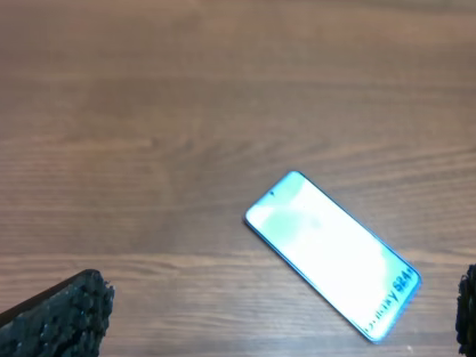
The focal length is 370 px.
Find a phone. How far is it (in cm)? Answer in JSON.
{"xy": [353, 269], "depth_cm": 32.9}
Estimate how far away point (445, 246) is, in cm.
35.9
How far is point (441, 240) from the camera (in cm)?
36.2
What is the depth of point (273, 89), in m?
0.441
